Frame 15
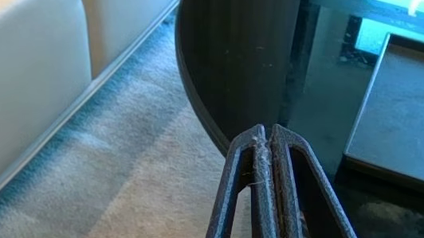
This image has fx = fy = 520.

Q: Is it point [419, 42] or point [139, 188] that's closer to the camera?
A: point [419, 42]
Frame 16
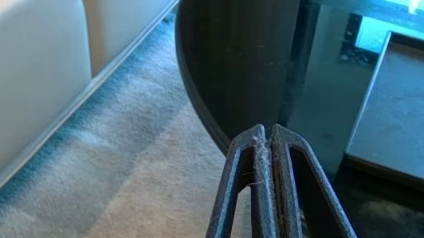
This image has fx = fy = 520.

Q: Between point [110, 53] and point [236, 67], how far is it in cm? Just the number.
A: 55.8
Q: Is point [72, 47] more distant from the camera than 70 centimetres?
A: yep
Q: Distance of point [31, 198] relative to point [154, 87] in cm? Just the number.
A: 40.7
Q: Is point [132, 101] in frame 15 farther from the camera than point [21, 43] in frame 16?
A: yep
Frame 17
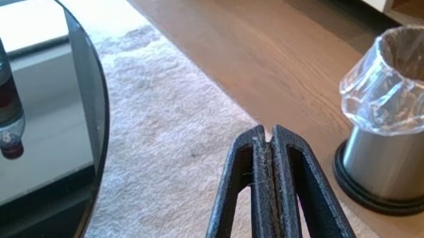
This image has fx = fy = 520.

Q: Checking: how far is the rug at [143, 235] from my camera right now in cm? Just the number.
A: 96.6
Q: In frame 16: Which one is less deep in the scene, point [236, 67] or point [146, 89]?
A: point [236, 67]
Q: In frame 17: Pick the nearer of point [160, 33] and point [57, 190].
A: point [57, 190]
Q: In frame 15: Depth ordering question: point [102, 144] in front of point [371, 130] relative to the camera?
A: nope
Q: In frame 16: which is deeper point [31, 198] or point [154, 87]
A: point [154, 87]
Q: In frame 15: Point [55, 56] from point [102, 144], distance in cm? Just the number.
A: 26.9
